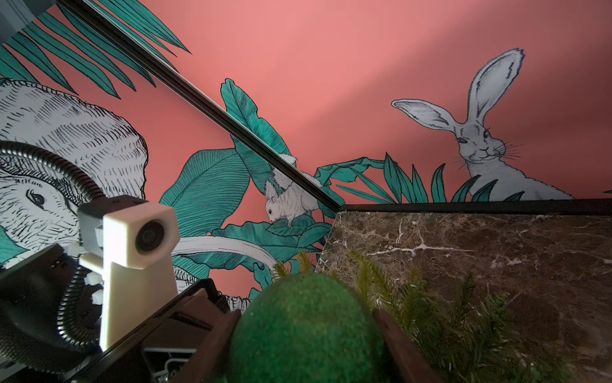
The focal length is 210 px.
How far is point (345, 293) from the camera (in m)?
0.078
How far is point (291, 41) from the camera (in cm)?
37.3
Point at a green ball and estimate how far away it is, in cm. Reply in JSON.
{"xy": [307, 335], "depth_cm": 6.5}
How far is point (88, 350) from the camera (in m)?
0.148
